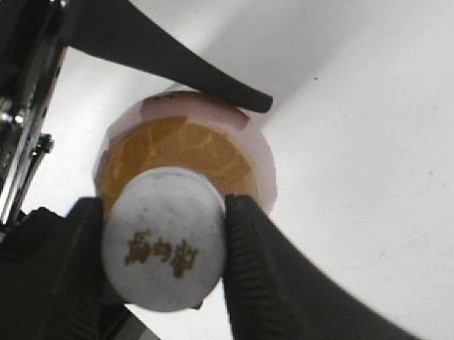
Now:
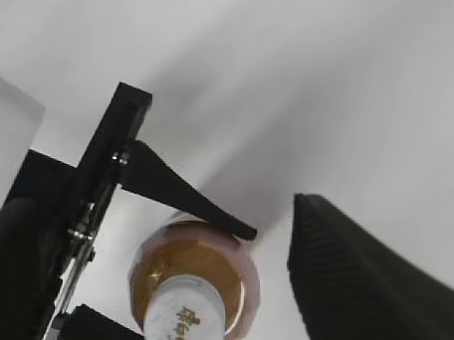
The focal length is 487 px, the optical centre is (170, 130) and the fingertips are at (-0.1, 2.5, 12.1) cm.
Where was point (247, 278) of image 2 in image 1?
[259, 164]
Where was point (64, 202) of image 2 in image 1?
out of view
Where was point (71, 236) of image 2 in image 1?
out of view
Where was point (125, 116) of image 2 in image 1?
out of view
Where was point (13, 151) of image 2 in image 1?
out of view
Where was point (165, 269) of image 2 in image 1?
[140, 159]
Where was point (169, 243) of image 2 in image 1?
[145, 123]
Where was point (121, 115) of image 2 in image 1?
out of view
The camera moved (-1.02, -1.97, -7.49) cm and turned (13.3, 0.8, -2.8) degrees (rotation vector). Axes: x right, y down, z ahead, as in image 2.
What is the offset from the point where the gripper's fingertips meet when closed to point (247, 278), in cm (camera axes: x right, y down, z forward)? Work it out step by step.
Match in image 1: (259, 164)
Lens distortion: small
Corrected for the turn = (259, 164) rotated by (-13.3, -0.8, 2.8) degrees = (251, 286)
Disparity in y = 286 − 278 = 8 px, too small to triangulate
Depth by eye ≈ 22.7 cm
Right of the camera = (x − centre x) × depth / focal length = (247 − 170) × 22.7 / 487 = 3.6 cm
Down from the camera = (y − centre y) × depth / focal length = (278 − 130) × 22.7 / 487 = 6.9 cm
From the fingertips = (right, down, depth) − fingertips = (3.6, 6.9, 22.7) − (-0.1, 2.5, 12.1) = (3.7, 4.4, 10.6) cm
Between the fingers? no
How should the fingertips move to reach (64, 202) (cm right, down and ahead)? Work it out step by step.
Match in image 1: out of view, so can't triangulate
Depth by eye ≈ 21.1 cm
Right of the camera = (x − centre x) × depth / focal length = (64 − 170) × 21.1 / 487 = -4.6 cm
Down from the camera = (y − centre y) × depth / focal length = (202 − 130) × 21.1 / 487 = 3.1 cm
From the fingertips = (right, down, depth) − fingertips = (-4.6, 3.1, 21.1) − (-0.1, 2.5, 12.1) = (-4.5, 0.6, 9.0) cm
Between the fingers? no
